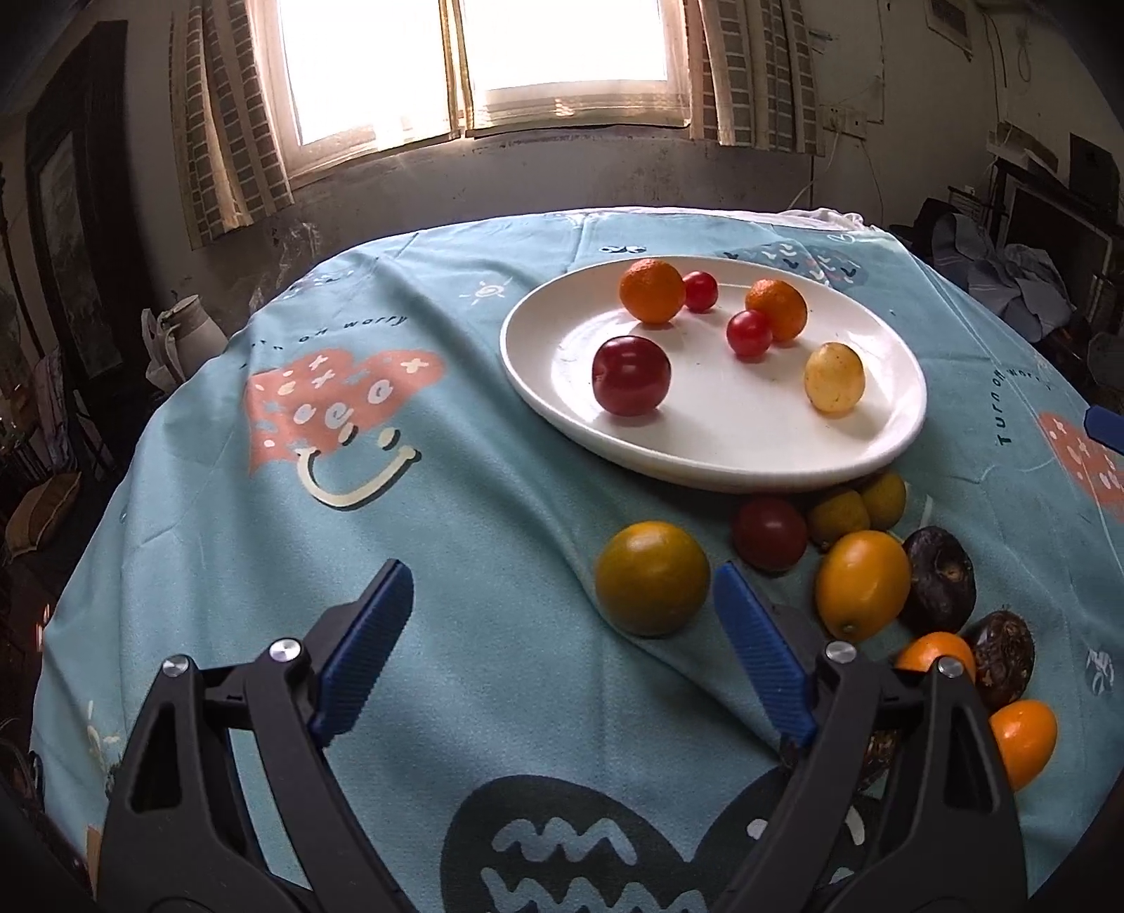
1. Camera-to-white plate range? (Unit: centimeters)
21 centimeters
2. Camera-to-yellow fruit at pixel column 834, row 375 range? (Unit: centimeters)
19 centimeters
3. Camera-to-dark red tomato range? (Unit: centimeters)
14 centimeters
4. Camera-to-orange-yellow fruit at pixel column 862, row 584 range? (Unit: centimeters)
11 centimeters
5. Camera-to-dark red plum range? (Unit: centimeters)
20 centimeters
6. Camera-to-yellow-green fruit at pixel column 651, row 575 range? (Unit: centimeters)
12 centimeters
